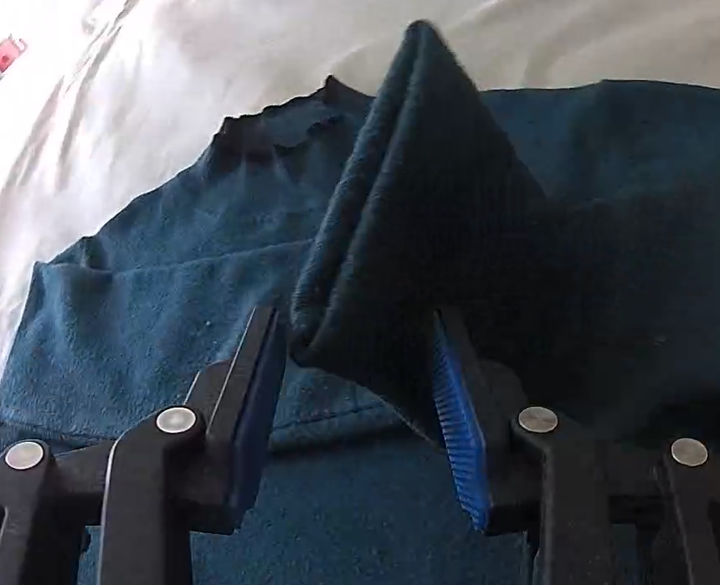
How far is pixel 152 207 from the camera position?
0.376 metres

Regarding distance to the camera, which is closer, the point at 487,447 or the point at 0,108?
the point at 487,447

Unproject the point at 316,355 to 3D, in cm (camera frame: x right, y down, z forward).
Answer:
(-1.0, 1.5, 12.0)

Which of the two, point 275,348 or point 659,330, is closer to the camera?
point 275,348

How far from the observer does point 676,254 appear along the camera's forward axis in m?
0.177

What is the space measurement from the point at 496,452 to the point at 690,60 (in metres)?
0.268

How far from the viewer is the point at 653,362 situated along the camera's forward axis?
0.527 feet

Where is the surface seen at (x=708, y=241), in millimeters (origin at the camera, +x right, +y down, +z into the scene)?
(137, -14, 173)

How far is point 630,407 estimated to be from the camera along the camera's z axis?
0.159 metres

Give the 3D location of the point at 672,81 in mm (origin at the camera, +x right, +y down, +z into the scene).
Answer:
(170, -106, 229)

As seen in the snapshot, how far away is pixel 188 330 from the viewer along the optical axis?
0.291 metres

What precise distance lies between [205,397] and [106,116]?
0.599m

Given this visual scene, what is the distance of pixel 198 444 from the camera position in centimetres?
7.8

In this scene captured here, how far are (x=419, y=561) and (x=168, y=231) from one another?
10.80 inches

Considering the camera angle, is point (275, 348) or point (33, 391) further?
point (33, 391)

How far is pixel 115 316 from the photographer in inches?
12.98

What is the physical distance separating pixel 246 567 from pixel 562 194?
0.214 metres

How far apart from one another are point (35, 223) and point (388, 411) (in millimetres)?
483

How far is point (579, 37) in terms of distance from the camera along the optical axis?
0.910 ft

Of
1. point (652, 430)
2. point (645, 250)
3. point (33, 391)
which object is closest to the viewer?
point (652, 430)

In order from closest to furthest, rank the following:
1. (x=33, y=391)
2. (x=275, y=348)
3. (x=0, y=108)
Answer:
(x=275, y=348) → (x=33, y=391) → (x=0, y=108)

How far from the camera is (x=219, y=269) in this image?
30.3cm

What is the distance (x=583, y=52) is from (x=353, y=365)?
255mm
